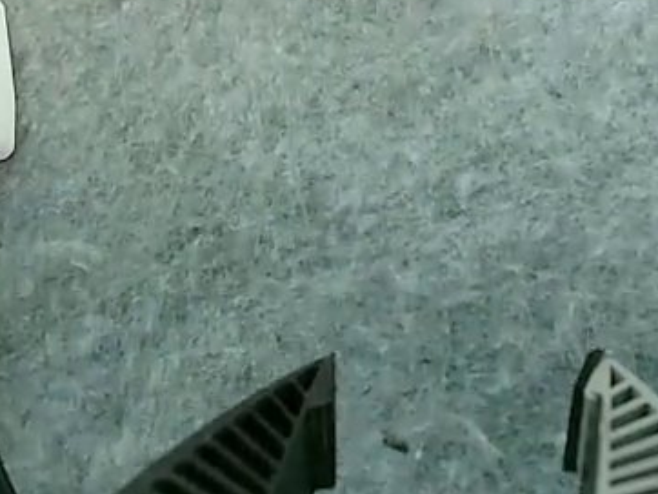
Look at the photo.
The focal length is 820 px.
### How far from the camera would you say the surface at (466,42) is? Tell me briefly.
Around 19.2 cm.

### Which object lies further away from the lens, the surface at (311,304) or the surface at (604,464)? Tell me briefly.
The surface at (311,304), by depth.

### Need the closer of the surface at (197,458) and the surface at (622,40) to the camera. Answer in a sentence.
The surface at (197,458) is closest.

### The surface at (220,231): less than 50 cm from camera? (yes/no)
yes

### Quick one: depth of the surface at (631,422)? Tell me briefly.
10.6 cm.

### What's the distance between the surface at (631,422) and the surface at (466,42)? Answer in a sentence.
The distance is about 11.1 cm.

